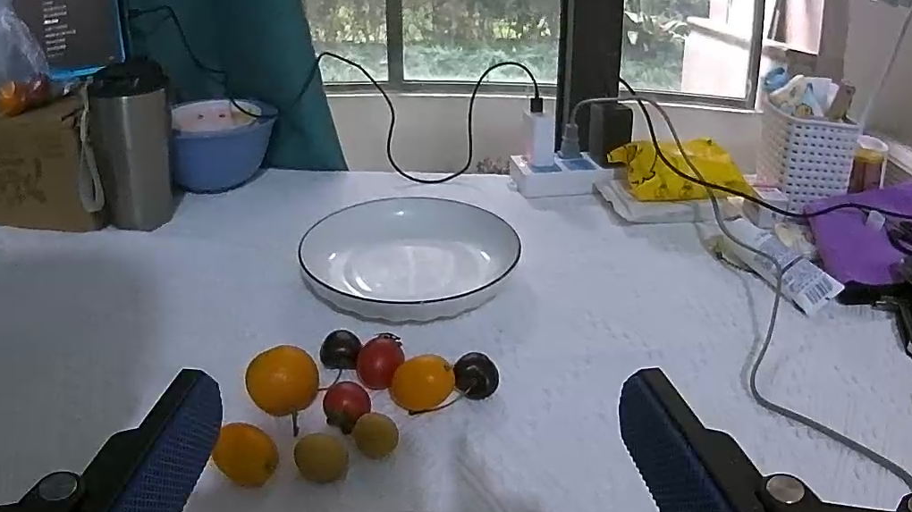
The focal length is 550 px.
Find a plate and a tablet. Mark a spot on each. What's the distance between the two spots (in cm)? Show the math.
Plate: pixel (409, 251), depth ≈ 48.0 cm
Tablet: pixel (68, 19), depth ≈ 55.8 cm
Gap across the image ≈ 51.7 cm
Depth gap = 55.8 - 48.0 = 7.8 cm
Distance = √(gap across the image² + depth gap²) = √(51.7² + 7.8²) = 52.3 cm
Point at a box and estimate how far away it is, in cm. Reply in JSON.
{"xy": [14, 166], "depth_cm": 47.9}
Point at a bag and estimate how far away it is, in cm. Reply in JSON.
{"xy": [10, 54], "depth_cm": 47.0}
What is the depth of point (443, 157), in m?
2.147
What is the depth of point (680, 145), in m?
0.548
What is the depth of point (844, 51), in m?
1.693
